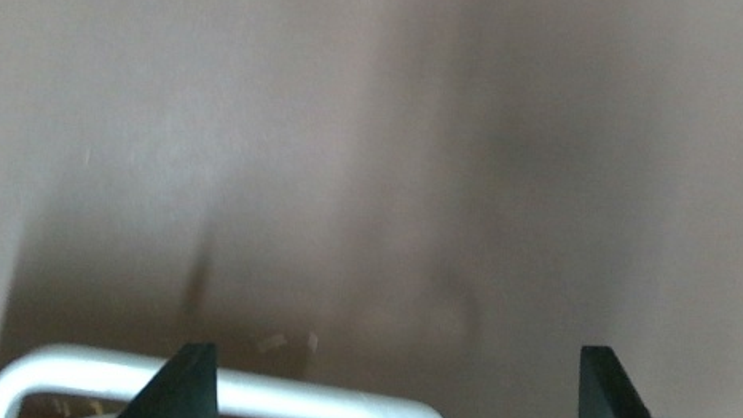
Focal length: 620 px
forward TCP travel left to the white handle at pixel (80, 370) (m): 0.061
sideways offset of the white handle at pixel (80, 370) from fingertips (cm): left 12.3
